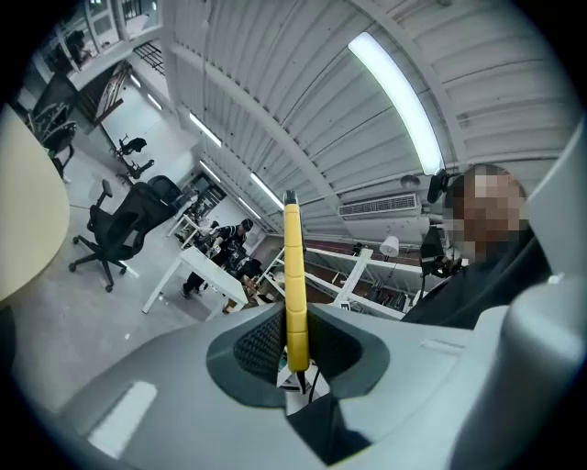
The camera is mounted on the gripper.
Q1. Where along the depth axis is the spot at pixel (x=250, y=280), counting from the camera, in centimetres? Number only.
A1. 271.1

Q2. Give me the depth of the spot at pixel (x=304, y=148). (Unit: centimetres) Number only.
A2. 200.6

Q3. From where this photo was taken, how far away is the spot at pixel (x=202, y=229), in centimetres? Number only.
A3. 349.3

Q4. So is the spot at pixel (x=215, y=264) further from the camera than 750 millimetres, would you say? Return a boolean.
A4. true

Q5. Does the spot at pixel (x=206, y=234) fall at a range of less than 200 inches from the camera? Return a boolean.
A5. true

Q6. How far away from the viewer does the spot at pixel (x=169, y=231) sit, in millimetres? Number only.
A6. 3299

